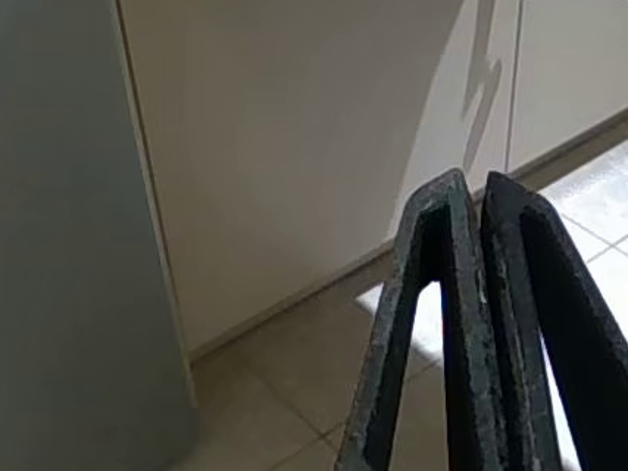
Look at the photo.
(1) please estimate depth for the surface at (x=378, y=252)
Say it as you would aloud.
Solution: One hundred thirty-eight centimetres.
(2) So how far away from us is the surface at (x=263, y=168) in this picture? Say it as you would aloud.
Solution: One hundred sixteen centimetres.
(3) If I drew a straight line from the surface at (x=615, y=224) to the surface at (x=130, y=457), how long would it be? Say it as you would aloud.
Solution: Eighty-five centimetres.
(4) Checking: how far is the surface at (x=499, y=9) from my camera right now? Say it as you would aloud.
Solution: One hundred twenty-eight centimetres.
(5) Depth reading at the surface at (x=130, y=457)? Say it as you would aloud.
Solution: One hundred fifteen centimetres.
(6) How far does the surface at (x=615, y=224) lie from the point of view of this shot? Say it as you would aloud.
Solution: One hundred fifty-two centimetres.
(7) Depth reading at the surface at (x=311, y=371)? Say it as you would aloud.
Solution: One hundred thirty-one centimetres.
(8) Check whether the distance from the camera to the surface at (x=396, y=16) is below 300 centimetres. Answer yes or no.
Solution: Yes.
